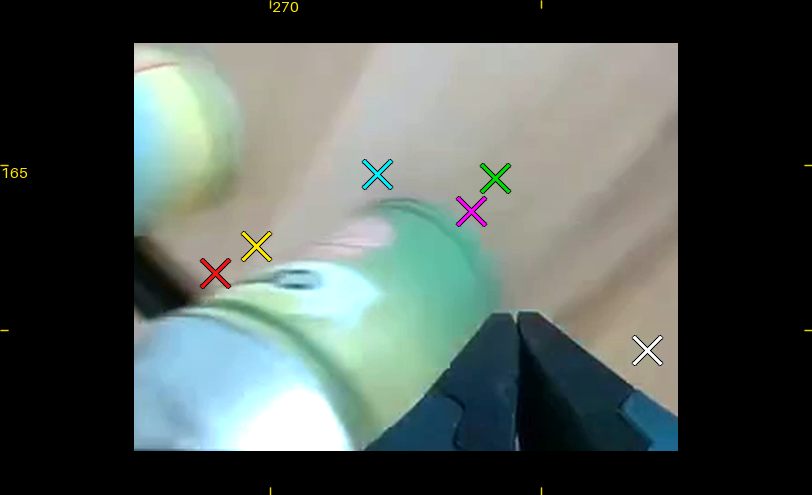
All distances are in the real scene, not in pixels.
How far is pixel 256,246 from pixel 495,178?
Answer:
About 10.7 cm.
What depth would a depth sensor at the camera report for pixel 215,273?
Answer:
About 26.3 cm.
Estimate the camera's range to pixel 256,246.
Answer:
About 24.8 cm.
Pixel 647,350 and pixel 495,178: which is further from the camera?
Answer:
Pixel 647,350.
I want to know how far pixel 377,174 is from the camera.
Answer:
About 21.2 cm.
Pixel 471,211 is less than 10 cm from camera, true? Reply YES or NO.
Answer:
NO.
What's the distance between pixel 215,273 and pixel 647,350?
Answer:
About 18.4 cm.
